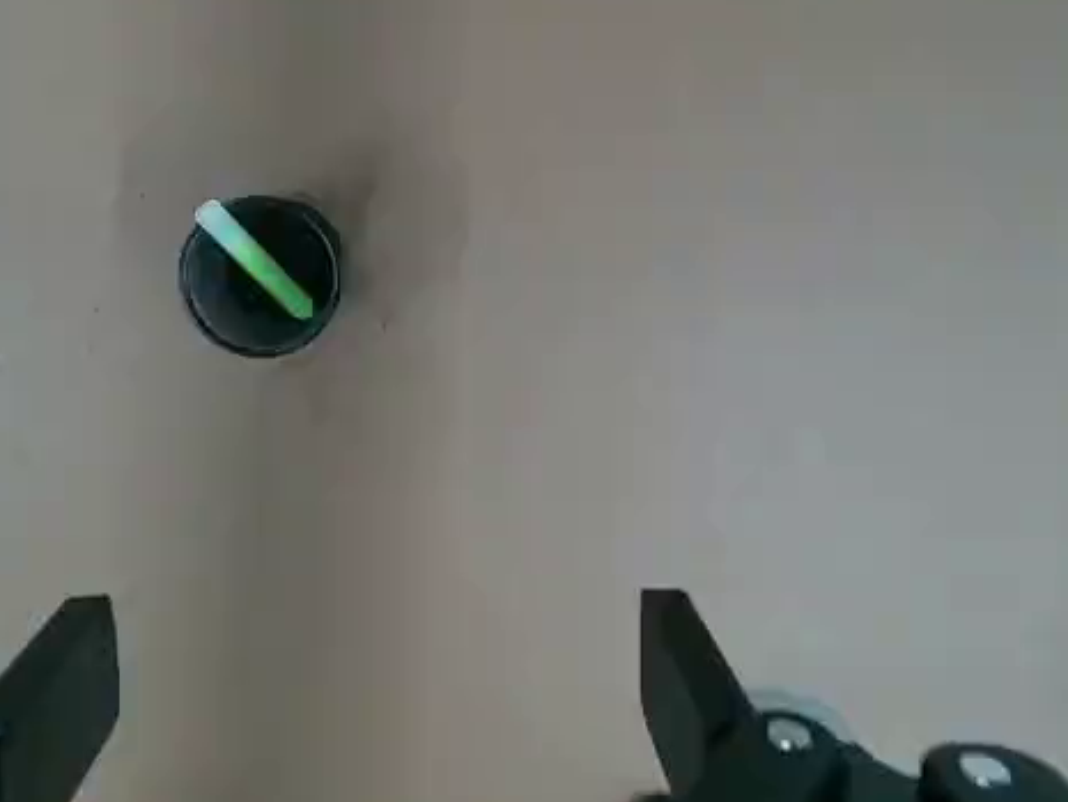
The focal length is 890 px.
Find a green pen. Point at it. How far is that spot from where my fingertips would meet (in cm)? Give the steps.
Where the fingertips would meet: at (386, 596), depth ≈ 15.6 cm
Green pen: at (214, 217), depth ≈ 46.8 cm
Forward = object depth - fingertip depth = 46.8 - 15.6 = 31.2 cm
Right of the fingertips ≈ -10.7 cm
Down from the fingertips ≈ -9.0 cm
Distance = sqrt(forward^2 + right^2 + down^2) = sqrt(31.2^2 + (-10.7)^2 + (-9.0)^2) = 34.2 cm
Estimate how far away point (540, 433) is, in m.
0.598
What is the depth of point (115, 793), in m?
0.615
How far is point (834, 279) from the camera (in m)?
0.592
